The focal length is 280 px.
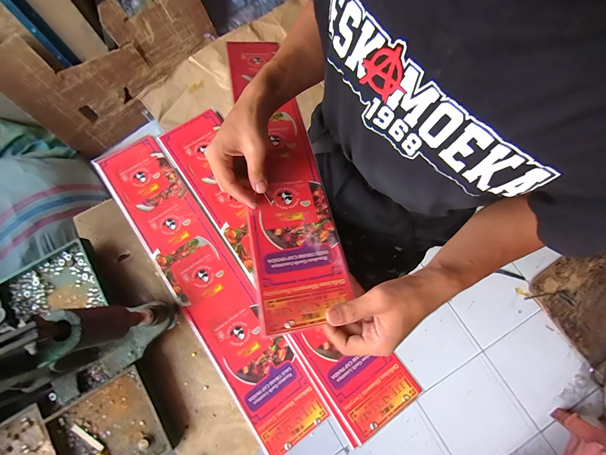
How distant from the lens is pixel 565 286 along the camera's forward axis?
1.17m

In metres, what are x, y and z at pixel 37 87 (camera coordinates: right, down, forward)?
(-0.999, -0.525, 1.061)

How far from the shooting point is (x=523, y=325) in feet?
3.79

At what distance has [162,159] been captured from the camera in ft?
1.75

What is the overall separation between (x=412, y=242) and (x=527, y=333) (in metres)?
1.01

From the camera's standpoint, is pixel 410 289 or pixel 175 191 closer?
pixel 410 289

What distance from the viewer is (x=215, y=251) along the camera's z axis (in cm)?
48.5

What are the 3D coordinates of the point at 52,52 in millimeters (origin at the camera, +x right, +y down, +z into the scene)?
(-957, -666, 1077)

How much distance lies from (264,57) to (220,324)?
51.6 centimetres

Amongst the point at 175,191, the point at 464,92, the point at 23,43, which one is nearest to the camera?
the point at 464,92

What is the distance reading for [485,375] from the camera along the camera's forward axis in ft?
3.64

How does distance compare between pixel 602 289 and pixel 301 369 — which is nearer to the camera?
pixel 301 369

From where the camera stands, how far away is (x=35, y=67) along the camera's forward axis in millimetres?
1040

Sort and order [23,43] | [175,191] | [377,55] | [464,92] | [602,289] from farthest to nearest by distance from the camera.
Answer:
[602,289]
[23,43]
[175,191]
[377,55]
[464,92]

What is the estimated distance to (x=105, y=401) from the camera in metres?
0.42

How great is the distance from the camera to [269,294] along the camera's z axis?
1.050 ft

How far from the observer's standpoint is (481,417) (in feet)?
3.55

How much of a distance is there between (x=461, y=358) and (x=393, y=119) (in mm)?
1207

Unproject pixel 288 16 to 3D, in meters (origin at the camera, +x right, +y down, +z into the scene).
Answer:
(-0.075, -1.063, 1.424)

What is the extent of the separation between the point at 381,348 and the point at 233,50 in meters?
0.60

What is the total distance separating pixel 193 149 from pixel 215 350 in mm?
343

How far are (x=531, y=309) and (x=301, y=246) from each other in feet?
4.18

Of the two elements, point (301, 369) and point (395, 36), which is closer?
point (395, 36)
